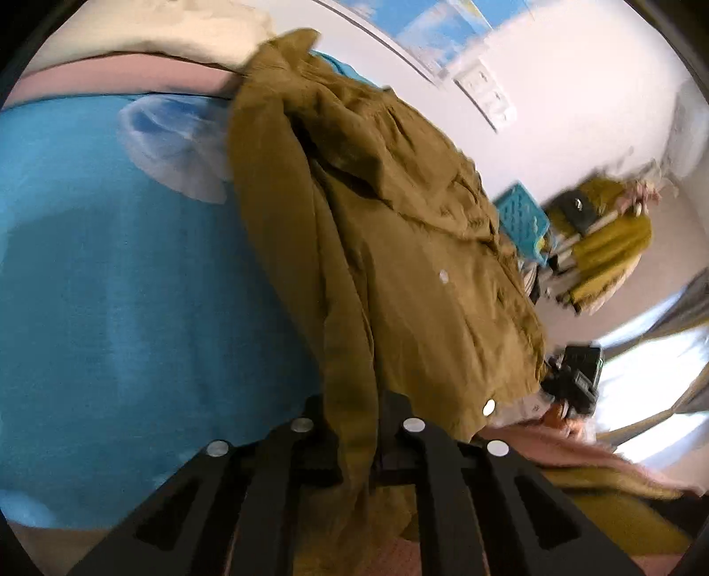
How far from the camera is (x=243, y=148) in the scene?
0.119 m

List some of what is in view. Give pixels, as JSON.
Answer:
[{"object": "jacket", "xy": [399, 248]}, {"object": "blue bed", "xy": [111, 288]}]

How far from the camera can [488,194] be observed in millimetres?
872

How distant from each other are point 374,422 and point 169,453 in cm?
8.2

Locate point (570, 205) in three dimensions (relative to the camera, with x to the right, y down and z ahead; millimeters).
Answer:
(983, -461, 889)

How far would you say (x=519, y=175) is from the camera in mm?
785

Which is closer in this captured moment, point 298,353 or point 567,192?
point 298,353

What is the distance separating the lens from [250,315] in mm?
127

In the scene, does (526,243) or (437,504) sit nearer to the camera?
(437,504)

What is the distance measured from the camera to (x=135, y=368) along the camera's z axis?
7.9 centimetres

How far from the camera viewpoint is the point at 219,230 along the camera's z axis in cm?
13.3

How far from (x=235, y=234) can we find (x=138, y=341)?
0.265 feet

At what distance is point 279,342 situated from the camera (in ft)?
0.431

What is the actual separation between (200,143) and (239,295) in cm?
12.4

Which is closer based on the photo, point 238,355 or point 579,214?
point 238,355

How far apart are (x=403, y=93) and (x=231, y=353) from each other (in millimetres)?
594

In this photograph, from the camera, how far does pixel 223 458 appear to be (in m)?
0.061

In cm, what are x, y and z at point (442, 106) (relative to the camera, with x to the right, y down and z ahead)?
(20.3, -46.4, 48.2)
